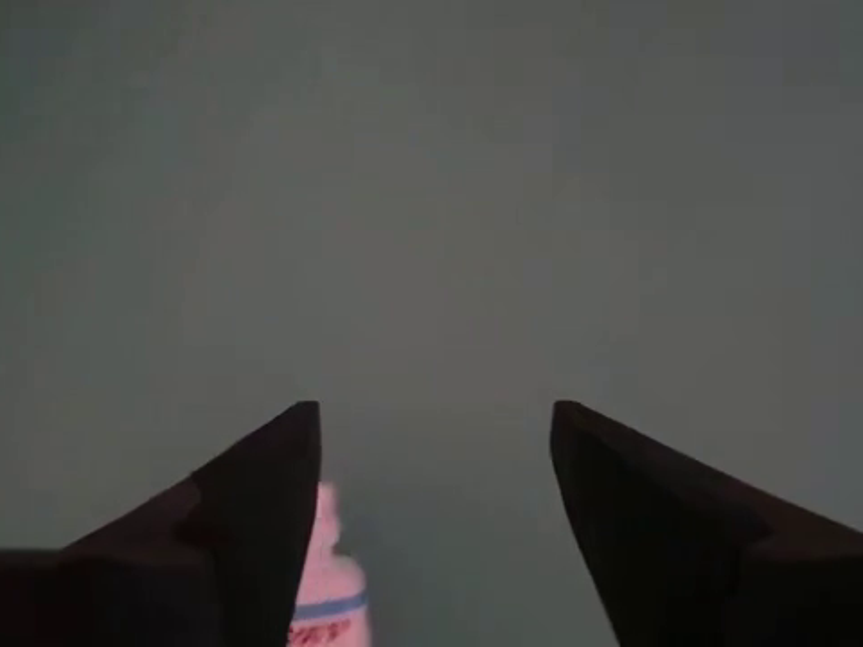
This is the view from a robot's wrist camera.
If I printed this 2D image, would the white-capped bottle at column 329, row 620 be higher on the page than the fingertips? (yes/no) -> No
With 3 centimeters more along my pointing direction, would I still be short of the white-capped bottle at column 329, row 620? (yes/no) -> No
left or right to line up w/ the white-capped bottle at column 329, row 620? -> Left
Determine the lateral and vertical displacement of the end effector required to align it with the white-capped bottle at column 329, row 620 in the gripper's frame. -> Left: 2.4 centimeters / down: 6.2 centimeters
